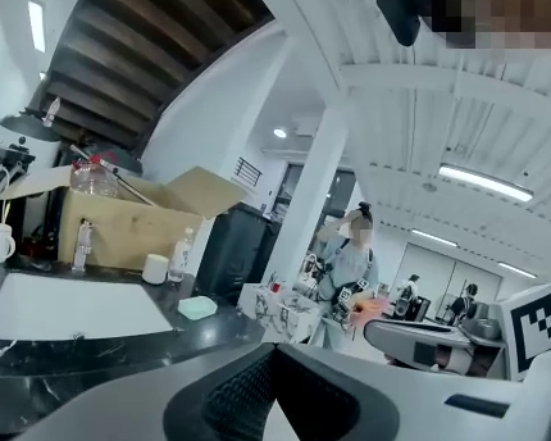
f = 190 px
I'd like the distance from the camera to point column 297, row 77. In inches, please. Close to 85.5 in.
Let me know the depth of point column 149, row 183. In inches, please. Somewhere near 42.8 in.
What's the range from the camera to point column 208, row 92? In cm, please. Looks like 161.8 cm.
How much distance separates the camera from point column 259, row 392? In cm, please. Maybe 7.4 cm.
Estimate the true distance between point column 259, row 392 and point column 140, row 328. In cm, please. approx 46.5 cm
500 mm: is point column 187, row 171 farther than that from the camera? yep
